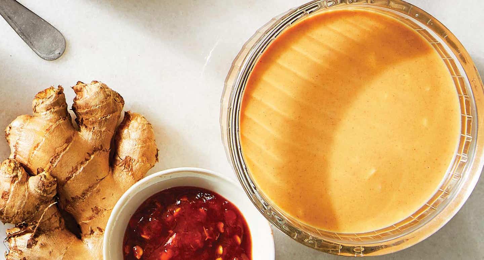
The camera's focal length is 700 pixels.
Operator: How far should the jaws open to grab the white ceramic ramekin near (194,180)? Give it in m. Digits only.
Robot: 0.061
Operator: Is the orange sauce near (350,121) small enough across to fit a 0.2 m opening? Reply YES or NO.
Robot: YES
Operator: Estimate the true distance between the orange sauce near (350,121) and the white ceramic ramekin near (194,180). Give it in m. Digits only.
Robot: 0.072
